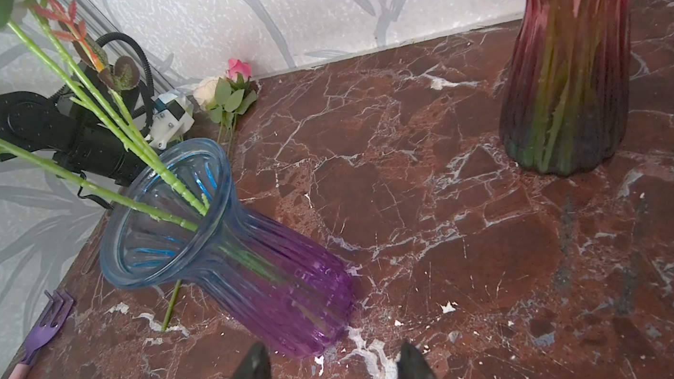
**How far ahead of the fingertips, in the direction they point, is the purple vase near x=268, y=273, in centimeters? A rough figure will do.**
Around 13 centimeters.

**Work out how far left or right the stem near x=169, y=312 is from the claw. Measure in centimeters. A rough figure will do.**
Left 22 centimeters.

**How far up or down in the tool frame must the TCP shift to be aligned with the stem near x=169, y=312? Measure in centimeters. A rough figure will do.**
Down 28 centimeters.

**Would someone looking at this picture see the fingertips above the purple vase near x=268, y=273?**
No.

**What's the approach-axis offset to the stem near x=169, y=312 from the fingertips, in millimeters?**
Around 266 millimeters.

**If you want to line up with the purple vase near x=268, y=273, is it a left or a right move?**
Left.

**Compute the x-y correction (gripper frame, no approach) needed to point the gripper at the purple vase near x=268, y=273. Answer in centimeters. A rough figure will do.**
Left 4 centimeters, then down 9 centimeters.

